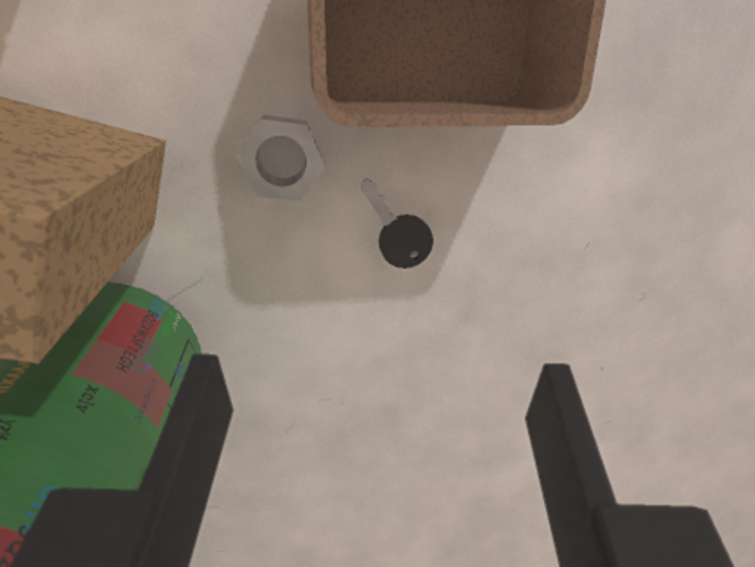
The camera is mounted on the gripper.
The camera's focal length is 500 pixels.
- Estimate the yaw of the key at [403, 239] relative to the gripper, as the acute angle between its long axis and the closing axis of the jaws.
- 37°
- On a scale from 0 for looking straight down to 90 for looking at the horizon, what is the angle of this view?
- 26°
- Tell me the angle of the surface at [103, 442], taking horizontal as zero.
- 90°
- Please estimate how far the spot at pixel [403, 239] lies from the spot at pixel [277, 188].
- 5.3 cm
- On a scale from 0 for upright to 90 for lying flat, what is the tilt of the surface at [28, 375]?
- 0°
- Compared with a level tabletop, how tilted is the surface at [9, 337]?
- 0°
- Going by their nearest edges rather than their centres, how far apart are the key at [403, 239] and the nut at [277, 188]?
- 1.6 cm
